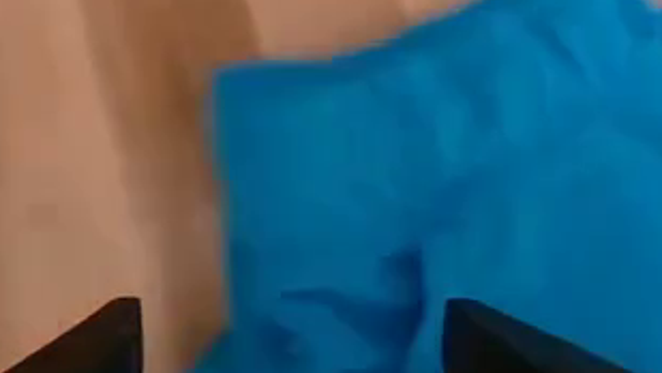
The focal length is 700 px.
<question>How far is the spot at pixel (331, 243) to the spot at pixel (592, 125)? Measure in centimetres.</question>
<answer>7.0</answer>
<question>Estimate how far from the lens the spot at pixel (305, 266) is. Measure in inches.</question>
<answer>6.0</answer>
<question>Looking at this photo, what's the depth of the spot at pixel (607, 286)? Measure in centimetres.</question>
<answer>16.5</answer>
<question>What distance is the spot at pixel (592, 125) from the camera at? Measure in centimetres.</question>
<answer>17.5</answer>
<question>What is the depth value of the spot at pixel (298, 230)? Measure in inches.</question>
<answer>6.1</answer>
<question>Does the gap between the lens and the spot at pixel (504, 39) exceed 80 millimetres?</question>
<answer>Yes.</answer>
